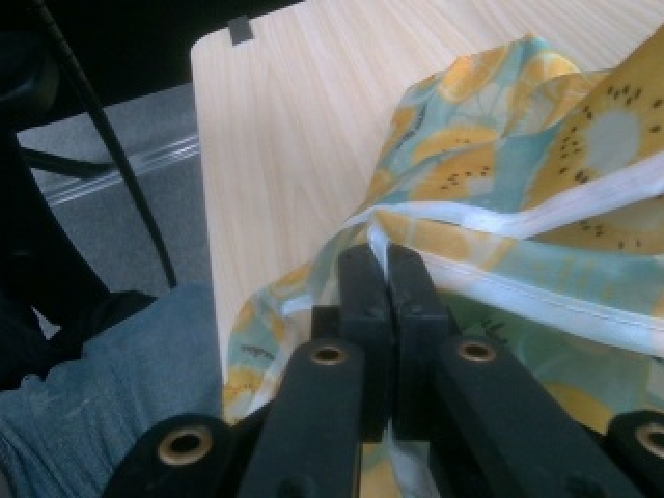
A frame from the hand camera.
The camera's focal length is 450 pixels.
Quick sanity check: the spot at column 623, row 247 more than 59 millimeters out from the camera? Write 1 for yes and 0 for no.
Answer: 1
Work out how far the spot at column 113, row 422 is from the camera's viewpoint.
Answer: 296 millimeters.
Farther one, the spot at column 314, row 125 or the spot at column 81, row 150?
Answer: The spot at column 81, row 150.
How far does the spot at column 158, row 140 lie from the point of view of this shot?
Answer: 1535 millimeters.
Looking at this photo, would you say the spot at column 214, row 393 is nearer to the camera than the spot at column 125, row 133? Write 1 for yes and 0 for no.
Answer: 1
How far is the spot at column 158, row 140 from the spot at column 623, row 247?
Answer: 1599 millimeters.
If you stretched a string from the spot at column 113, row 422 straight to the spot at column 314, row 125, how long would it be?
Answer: 248 millimeters.
